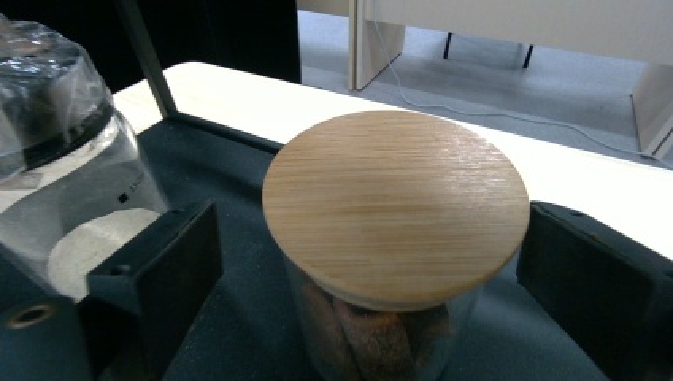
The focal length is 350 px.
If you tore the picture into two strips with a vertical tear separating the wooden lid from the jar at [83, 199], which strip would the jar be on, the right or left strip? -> Left.
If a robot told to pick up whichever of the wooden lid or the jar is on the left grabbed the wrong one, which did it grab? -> The wooden lid.
